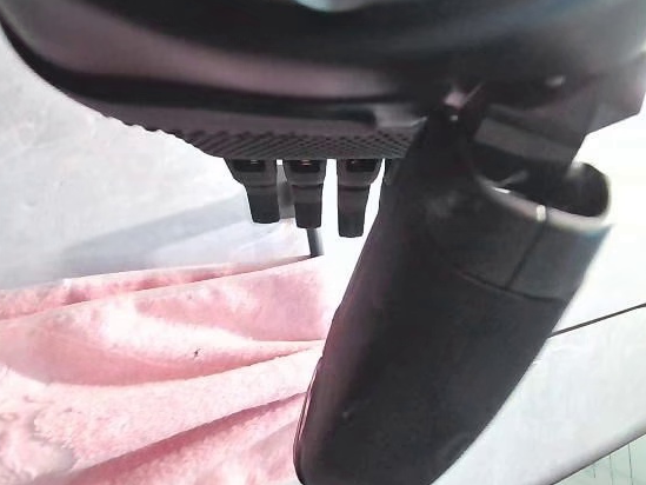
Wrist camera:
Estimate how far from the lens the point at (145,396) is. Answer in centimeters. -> About 25.4 cm.
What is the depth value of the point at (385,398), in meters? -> About 0.069 m.
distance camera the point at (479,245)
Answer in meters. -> About 0.052 m.
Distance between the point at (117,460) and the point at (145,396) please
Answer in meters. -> About 0.049 m.
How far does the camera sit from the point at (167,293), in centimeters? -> About 27.3 cm.
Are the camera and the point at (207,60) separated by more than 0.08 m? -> No.
